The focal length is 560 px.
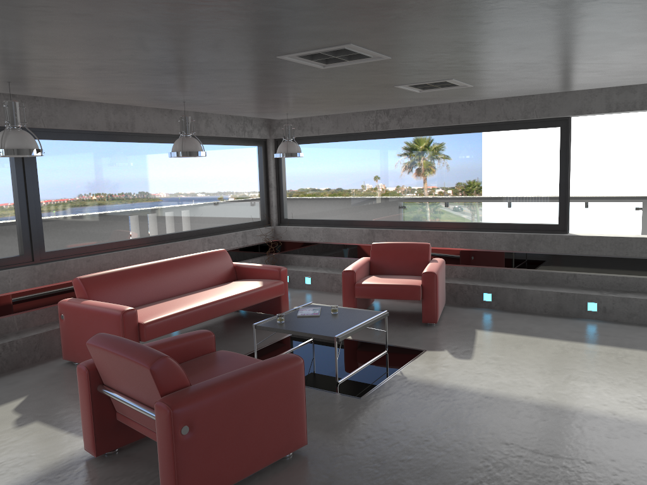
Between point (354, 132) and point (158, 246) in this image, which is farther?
point (354, 132)

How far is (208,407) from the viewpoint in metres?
3.16

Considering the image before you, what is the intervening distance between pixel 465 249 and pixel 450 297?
0.74 metres

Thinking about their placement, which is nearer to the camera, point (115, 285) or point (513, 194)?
point (115, 285)

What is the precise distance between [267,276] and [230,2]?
505 centimetres

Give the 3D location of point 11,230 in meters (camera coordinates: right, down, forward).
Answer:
(-3.37, -0.13, 6.05)

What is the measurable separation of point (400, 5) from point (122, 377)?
8.67 ft

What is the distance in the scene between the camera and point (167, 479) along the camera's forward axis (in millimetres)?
3080

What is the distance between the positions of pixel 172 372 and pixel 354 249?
19.3ft

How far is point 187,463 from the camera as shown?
3082 millimetres

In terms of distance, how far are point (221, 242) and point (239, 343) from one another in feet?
8.68

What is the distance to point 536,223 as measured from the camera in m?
7.53

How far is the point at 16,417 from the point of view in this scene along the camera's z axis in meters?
4.52

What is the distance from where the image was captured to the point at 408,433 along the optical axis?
401 cm

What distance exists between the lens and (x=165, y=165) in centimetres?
781

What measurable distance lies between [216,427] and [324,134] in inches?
254

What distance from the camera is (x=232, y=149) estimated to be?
8941 millimetres

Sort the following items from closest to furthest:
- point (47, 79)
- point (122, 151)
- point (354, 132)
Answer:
point (47, 79), point (122, 151), point (354, 132)

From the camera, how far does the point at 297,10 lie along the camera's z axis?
2.65m

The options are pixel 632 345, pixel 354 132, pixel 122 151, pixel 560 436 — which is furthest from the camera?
pixel 354 132

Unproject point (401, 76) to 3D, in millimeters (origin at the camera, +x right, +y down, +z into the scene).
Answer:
(645, -1376, 4632)

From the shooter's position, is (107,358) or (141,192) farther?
(141,192)

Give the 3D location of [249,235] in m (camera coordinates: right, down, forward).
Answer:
(-1.21, -0.11, 9.15)
